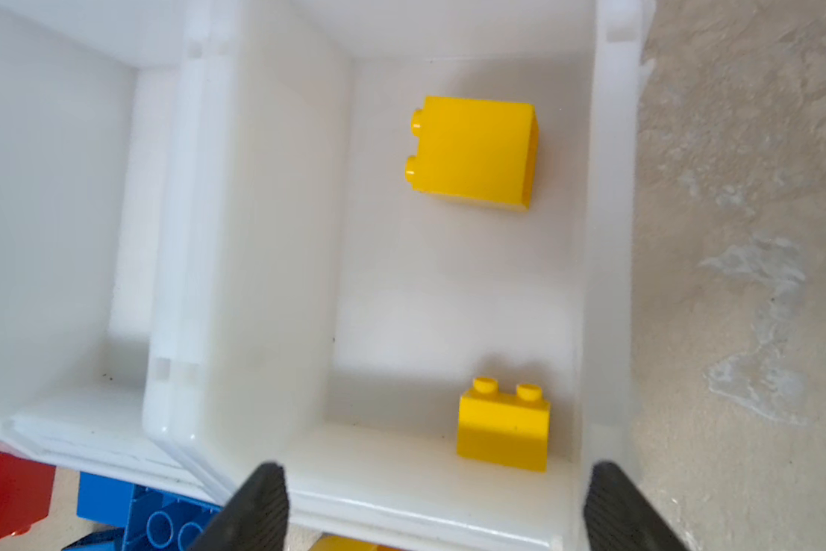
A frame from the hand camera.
- Given that the yellow block at <472, 160> won't move, must the red lego at <5, 499> go left or right to reach it?
- right
- From the red lego at <5, 499>, which vertical direction in the image leads to the yellow block at <472, 160>? Say up or down.
- up
- Is a gripper opening of 7.3 centimetres too small to fit around the yellow block at <472, 160>? (yes/no)
- no
